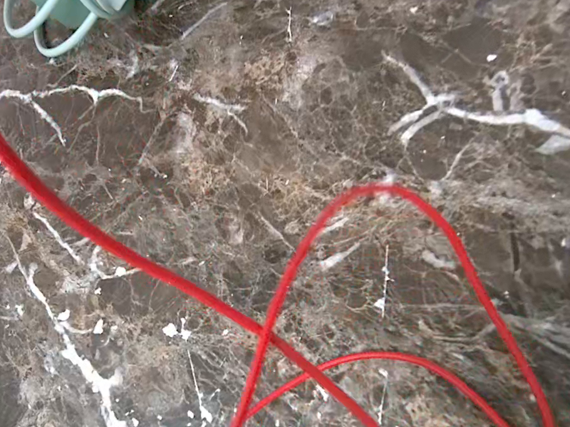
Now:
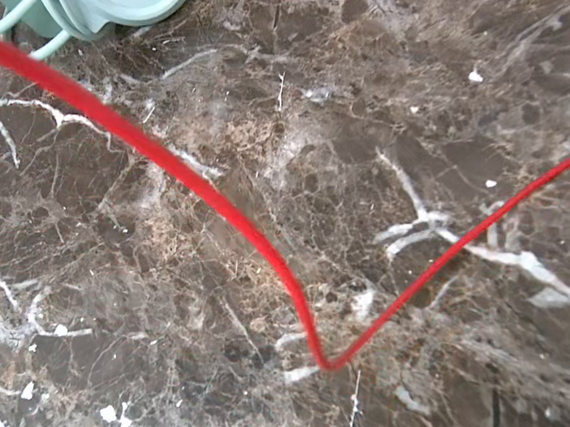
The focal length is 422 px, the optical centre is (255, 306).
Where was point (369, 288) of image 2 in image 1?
[389, 173]
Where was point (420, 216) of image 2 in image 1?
[429, 101]
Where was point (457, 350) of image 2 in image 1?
[474, 208]
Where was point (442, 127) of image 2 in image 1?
[441, 18]
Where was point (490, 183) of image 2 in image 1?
[490, 57]
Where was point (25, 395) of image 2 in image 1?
[97, 330]
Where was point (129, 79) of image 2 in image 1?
[152, 47]
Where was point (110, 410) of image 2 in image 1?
[171, 327]
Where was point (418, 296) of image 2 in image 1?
[434, 170]
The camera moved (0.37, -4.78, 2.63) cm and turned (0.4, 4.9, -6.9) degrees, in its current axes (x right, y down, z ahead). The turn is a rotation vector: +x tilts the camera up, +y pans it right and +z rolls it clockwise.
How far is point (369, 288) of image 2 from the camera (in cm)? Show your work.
Match in image 1: (389, 173)
Lens distortion: small, but non-square pixels can throw off triangulation
Estimated depth ≈ 20.1 cm
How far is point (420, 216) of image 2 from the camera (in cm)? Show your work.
Match in image 1: (429, 101)
Lens distortion: small, but non-square pixels can throw off triangulation
Estimated depth ≈ 20.2 cm
